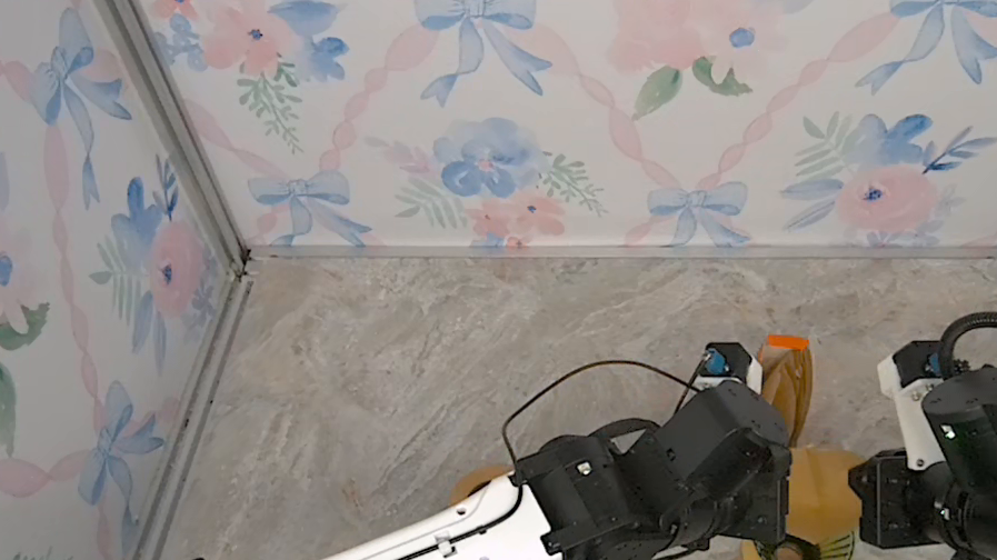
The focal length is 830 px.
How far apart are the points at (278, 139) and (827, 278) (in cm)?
80.6
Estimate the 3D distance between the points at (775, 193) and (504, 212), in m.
0.40
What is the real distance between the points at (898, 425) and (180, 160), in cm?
100.4
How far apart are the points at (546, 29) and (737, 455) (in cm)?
68.9
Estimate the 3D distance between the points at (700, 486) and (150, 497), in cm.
80.6
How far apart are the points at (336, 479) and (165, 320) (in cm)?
33.3
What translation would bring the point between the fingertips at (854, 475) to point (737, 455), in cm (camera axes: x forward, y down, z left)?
-18.2, -4.2, 13.2
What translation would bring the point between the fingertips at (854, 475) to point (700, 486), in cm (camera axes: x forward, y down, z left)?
-17.0, -2.1, 15.3
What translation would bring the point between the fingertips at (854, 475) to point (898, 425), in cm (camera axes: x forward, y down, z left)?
36.4, -0.4, -17.5
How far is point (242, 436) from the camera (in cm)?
104.1
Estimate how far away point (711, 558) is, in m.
0.94
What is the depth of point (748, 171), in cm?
117.9
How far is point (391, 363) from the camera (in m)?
1.11
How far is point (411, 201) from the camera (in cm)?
122.4
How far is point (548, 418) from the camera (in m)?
1.06
